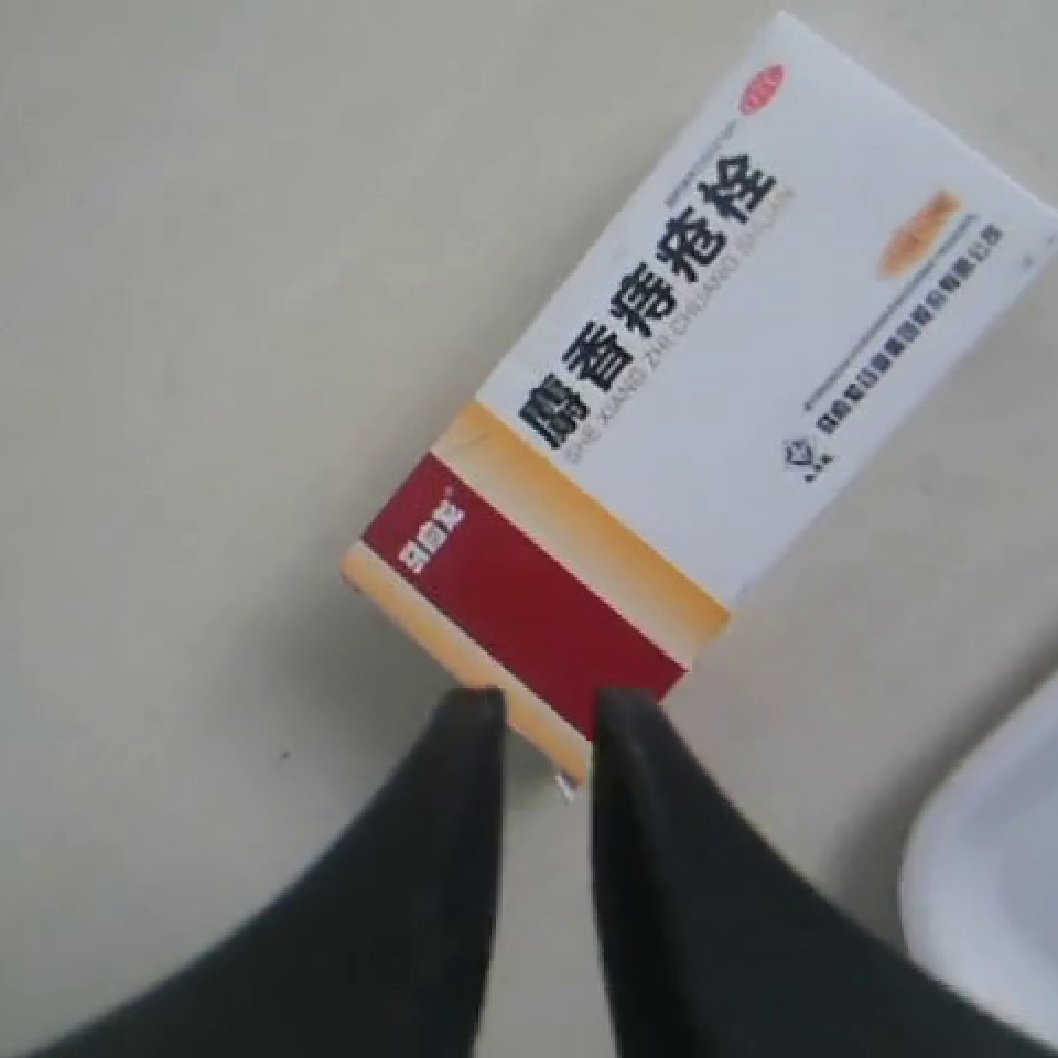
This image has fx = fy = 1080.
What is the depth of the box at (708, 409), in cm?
18.5
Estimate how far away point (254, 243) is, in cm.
23.5
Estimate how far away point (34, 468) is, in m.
0.247
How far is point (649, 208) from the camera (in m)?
0.187
